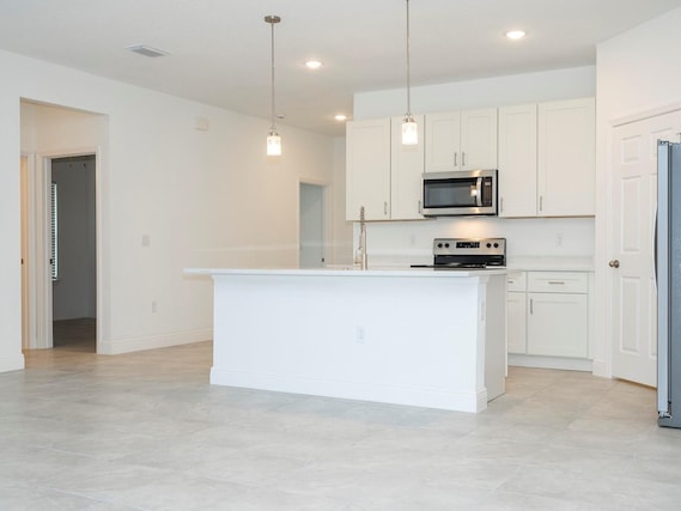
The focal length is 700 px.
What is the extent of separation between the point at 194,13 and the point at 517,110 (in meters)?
2.94

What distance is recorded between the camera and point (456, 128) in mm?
6536

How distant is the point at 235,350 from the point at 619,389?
9.09 feet

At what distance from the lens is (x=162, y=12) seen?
4.84m

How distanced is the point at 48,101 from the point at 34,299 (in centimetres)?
209

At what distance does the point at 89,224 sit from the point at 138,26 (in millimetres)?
5940

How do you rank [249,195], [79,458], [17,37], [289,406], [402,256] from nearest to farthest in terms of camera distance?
[79,458]
[289,406]
[17,37]
[402,256]
[249,195]

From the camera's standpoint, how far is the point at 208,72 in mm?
6417

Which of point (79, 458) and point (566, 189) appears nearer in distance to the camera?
point (79, 458)

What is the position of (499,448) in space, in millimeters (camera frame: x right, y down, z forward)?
(784, 949, 3451)

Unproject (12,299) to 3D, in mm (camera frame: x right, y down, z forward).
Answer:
(-2705, 366, 5858)

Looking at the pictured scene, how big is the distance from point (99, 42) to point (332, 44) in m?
1.81

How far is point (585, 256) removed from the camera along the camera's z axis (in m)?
6.17

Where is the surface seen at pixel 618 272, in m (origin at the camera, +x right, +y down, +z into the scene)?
(2.13, 0.13, 5.36)

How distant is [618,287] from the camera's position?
17.6 feet

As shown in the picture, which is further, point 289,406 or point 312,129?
point 312,129

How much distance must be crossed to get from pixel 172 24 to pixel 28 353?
3.63 metres

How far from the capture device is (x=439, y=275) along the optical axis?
4.05 meters

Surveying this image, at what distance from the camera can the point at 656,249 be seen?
3976mm

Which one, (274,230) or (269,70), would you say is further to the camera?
(274,230)

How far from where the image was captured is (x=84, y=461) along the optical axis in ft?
10.7

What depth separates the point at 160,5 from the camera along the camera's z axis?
4.69 m

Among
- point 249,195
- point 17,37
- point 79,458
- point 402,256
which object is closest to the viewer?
point 79,458
